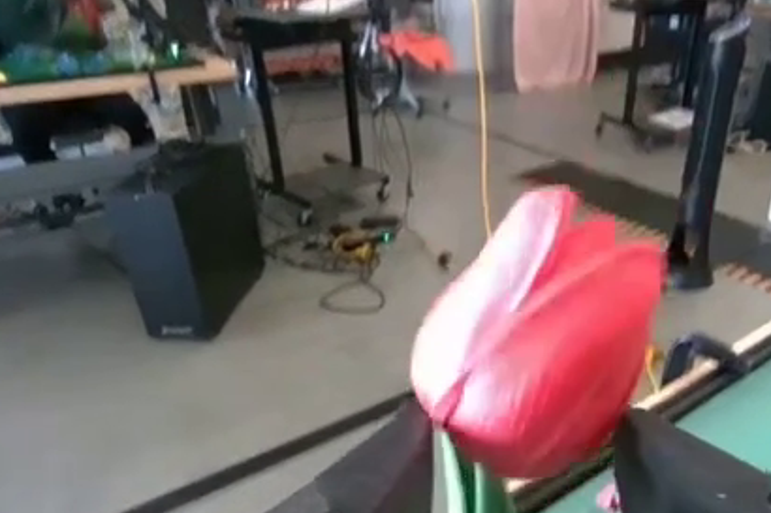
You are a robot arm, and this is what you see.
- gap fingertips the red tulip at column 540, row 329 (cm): 2.2
